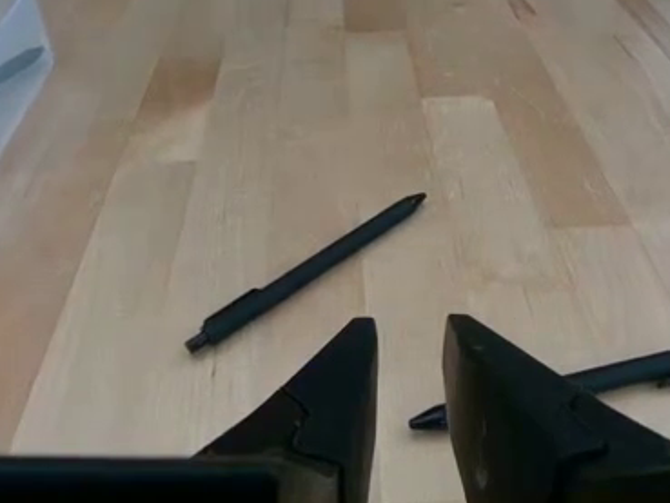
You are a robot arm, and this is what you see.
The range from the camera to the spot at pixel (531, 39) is 43 centimeters.
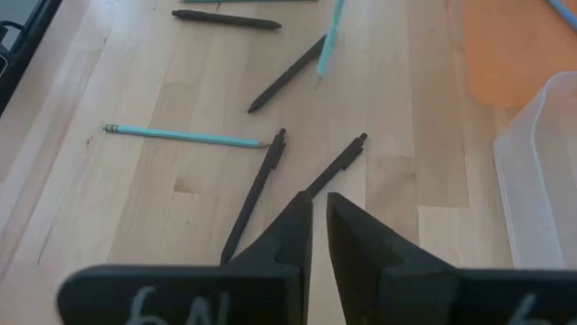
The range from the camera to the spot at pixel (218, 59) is 36 centimeters.
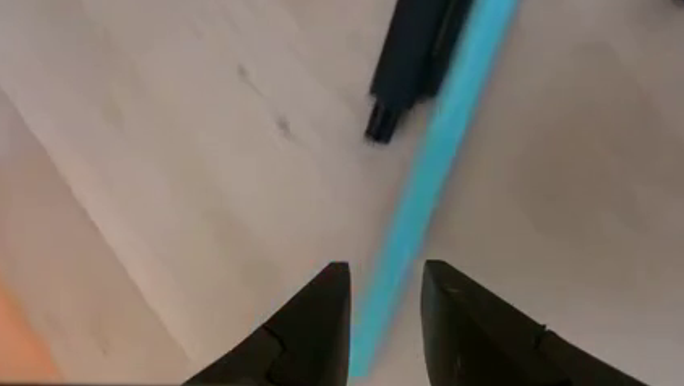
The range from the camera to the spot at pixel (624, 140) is 10 centimeters.
